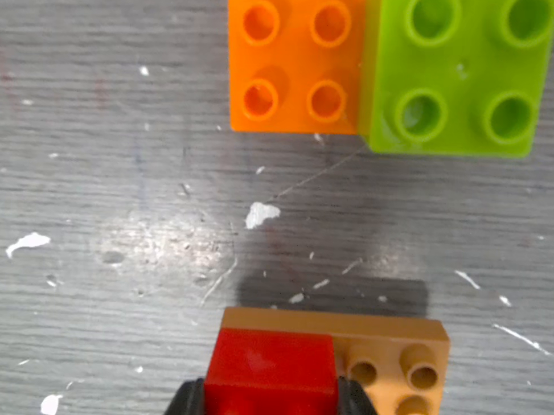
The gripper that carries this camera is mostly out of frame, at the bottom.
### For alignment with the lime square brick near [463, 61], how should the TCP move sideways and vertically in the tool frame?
Right 3.2 centimetres; up 7.5 centimetres.

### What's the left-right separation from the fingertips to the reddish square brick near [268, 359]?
Left 0.4 centimetres.

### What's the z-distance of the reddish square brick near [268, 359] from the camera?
9.4 centimetres.

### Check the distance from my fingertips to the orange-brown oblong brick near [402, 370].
3.2 centimetres.

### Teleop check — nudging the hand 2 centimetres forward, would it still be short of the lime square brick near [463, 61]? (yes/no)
No.

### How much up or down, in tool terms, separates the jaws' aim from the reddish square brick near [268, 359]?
Up 0.9 centimetres.

